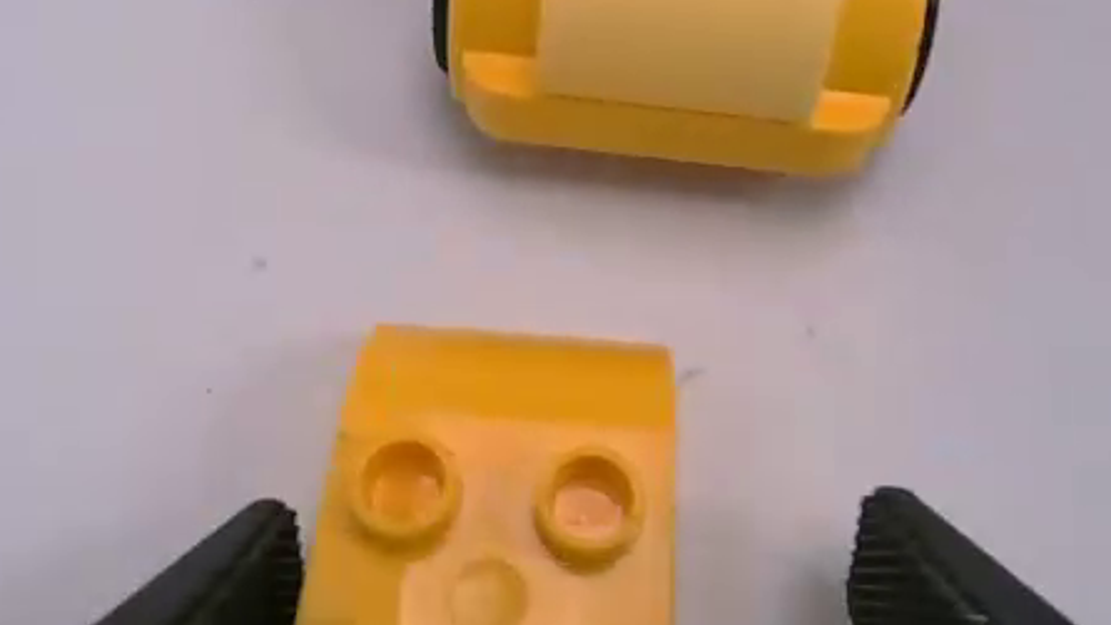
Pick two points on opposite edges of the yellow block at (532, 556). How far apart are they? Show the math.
Physical size ~ 3.0 cm
Edges: (312, 555), (670, 558)
Size in the image = sqrt((670 - 312)**2 + (558 - 555)**2) = 358 px
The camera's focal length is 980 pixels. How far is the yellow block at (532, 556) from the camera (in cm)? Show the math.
Distance = focal length * physical size / size in the image = 980 * 3.0 / 358 = 8.2 cm
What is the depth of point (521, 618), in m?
0.08
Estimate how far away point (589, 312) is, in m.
0.12
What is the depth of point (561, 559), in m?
0.08
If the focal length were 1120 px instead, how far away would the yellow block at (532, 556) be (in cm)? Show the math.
Distance = focal length * physical size / size in the image = 1120 * 3.0 / 358 = 9.4 cm
